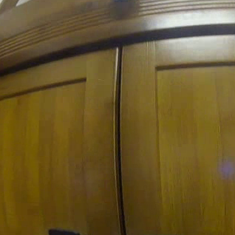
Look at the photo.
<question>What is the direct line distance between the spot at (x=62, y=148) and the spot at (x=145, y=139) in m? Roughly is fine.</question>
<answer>0.09</answer>
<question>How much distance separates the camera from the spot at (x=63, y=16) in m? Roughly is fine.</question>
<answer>0.29</answer>
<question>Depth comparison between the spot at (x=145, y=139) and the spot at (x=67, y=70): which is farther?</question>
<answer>spot at (x=67, y=70)</answer>
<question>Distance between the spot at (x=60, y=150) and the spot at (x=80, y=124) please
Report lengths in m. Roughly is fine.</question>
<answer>0.04</answer>
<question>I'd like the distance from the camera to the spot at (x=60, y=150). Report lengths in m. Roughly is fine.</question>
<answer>0.23</answer>
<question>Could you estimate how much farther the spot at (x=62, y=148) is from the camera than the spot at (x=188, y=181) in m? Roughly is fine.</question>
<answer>0.05</answer>
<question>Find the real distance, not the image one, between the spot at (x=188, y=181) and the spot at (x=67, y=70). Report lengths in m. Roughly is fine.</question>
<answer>0.17</answer>
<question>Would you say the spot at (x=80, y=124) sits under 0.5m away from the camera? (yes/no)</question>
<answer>yes</answer>
